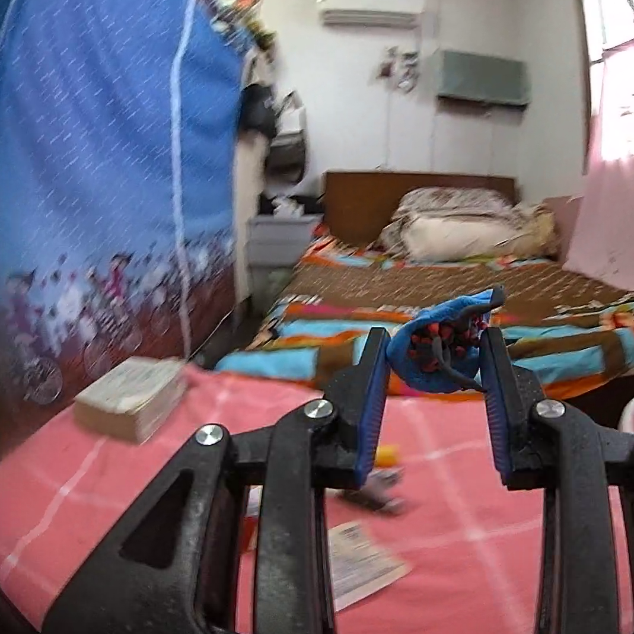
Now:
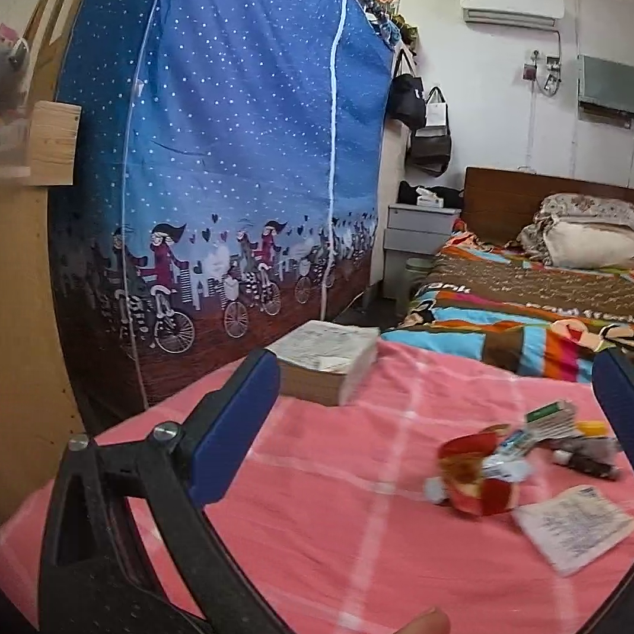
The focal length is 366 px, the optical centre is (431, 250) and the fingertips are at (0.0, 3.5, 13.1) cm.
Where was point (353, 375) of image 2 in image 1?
[150, 414]
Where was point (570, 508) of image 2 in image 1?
[329, 549]
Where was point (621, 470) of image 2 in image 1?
[401, 504]
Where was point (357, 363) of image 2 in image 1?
[155, 401]
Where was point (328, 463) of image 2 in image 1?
[121, 501]
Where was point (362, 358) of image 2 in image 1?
[161, 395]
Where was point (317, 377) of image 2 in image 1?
[114, 419]
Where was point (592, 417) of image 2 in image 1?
[385, 441]
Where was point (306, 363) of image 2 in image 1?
[107, 406]
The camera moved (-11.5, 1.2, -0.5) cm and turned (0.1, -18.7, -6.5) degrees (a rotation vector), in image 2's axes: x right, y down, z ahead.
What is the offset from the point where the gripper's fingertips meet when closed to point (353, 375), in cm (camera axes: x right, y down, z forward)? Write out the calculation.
Same point in image 1: (150, 414)
Lens distortion: too large to triangulate
Depth ≈ 31.5 cm
Right of the camera ≈ -7.2 cm
Down from the camera ≈ 11.5 cm
Offset = (right, down, depth) - fingertips = (-7.2, 11.5, 31.5) - (0.0, 3.5, 13.1) = (-7.2, 8.0, 18.4) cm
Between the fingers? no
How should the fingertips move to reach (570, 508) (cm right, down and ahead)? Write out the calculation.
Same point in image 1: (329, 549)
Lens distortion: too large to triangulate
Depth ≈ 17.4 cm
Right of the camera ≈ 8.7 cm
Down from the camera ≈ 16.2 cm
Offset = (right, down, depth) - fingertips = (8.7, 16.2, 17.4) - (0.0, 3.5, 13.1) = (8.7, 12.7, 4.3) cm
Between the fingers? no
